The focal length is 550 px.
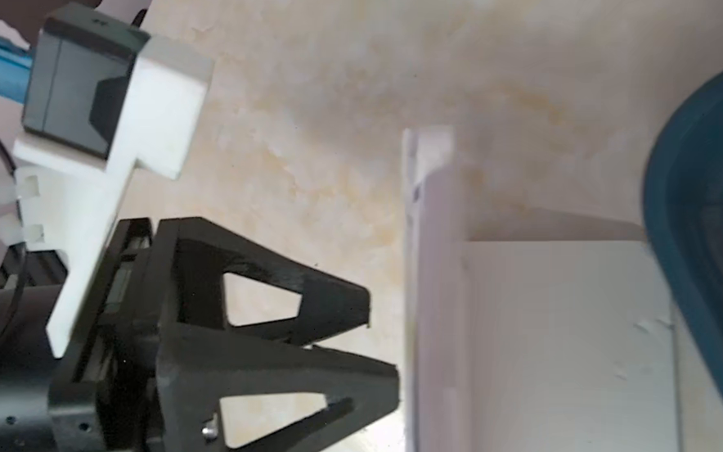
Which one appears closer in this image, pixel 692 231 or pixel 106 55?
pixel 106 55

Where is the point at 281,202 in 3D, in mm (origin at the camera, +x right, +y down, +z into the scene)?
(-64, -16, 413)

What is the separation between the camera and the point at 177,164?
0.148 m

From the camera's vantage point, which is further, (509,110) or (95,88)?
(509,110)

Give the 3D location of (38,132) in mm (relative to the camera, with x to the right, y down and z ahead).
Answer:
(-88, -24, 136)

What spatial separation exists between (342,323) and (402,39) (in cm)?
22.0

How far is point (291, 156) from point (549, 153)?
0.582 feet

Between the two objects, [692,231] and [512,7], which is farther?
[512,7]

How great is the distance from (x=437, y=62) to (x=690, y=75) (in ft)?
0.436

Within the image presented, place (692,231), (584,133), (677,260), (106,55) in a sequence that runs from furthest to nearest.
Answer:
(584,133) > (692,231) > (677,260) > (106,55)

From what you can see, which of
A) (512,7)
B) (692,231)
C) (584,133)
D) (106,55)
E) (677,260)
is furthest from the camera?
(512,7)

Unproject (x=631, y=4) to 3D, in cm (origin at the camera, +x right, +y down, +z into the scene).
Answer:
(13.8, -10.9, 32.1)

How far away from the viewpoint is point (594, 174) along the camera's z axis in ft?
1.048

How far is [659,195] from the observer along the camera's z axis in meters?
0.240

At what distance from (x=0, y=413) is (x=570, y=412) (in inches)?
10.70

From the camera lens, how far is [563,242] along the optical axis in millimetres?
322

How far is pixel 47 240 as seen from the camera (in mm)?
162

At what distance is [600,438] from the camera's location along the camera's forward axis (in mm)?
304

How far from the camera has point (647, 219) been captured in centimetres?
24.2

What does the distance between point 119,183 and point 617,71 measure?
0.274 metres

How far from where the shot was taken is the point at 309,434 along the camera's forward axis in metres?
0.182

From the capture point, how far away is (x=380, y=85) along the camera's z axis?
0.385 m

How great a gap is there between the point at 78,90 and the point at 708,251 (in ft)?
0.901
